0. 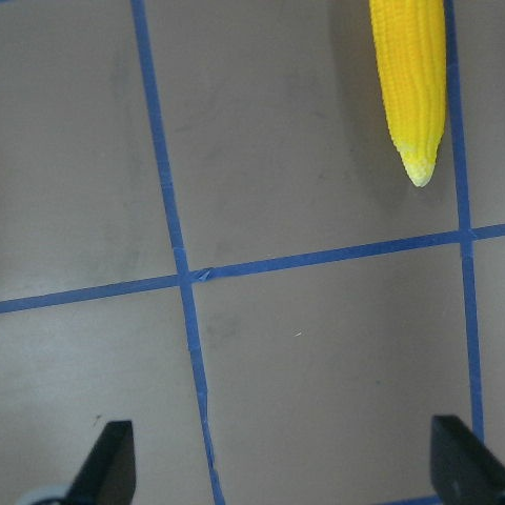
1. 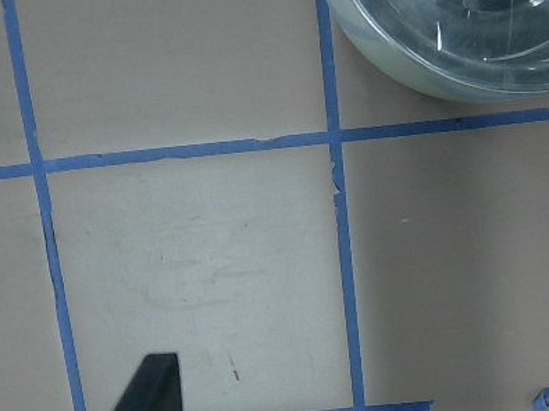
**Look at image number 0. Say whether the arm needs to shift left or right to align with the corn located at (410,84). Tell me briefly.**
My answer: right.

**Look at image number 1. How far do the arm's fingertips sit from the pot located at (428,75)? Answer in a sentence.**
I'd put it at 26.5 cm.

